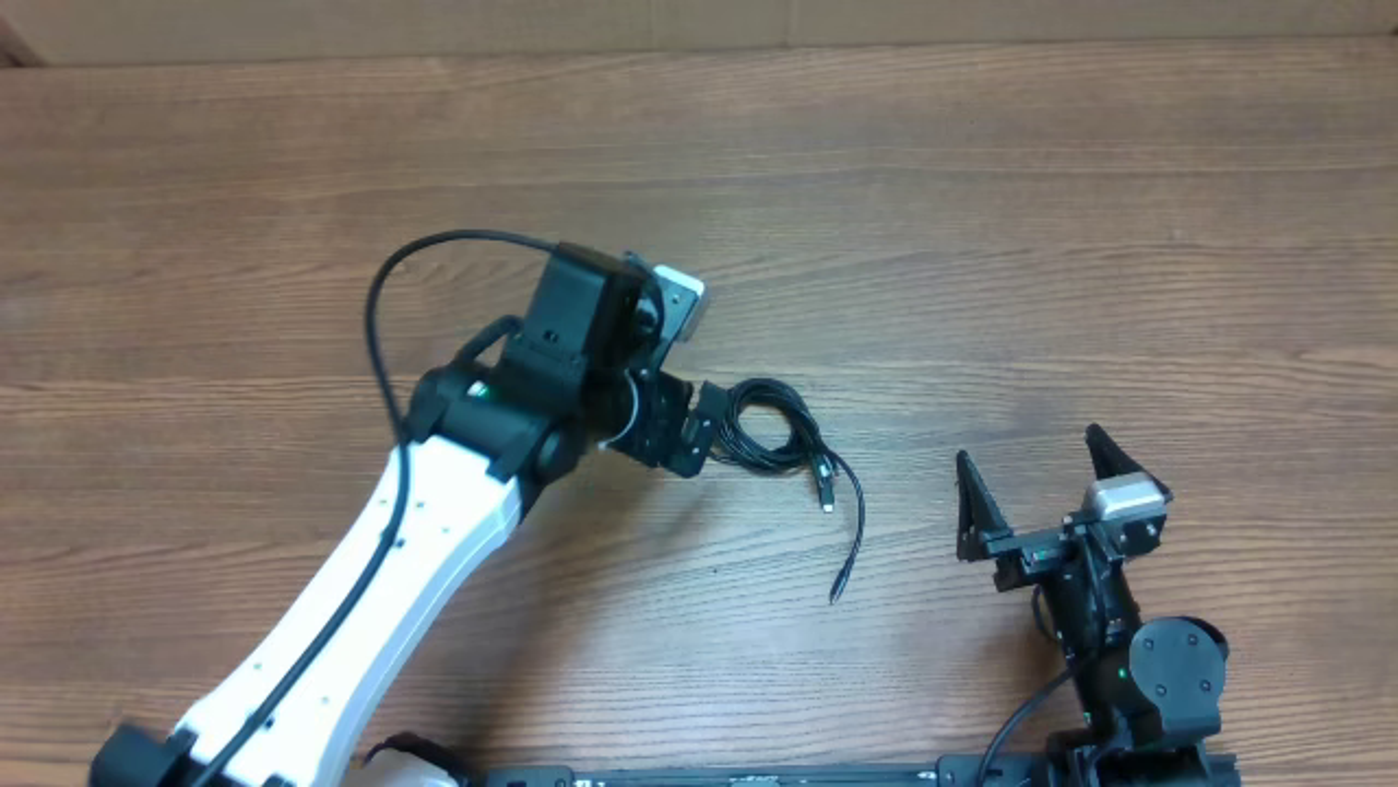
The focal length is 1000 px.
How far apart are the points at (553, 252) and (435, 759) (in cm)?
36.8
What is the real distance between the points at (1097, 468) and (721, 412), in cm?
29.5
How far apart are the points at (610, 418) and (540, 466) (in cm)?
11.2
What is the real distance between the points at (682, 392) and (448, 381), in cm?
18.9
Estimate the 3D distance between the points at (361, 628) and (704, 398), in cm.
30.8
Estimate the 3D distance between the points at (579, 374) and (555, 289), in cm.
4.9
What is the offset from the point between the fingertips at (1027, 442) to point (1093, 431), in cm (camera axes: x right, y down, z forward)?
4.7, -0.8, -0.5
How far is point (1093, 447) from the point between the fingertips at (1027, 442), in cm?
5.0
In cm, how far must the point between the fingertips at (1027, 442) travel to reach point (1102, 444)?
5.2
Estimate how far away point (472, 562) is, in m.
0.507
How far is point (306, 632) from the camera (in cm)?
43.7
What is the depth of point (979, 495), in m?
0.710
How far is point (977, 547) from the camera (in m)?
0.688
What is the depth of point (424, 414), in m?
0.507
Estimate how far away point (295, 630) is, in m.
0.438
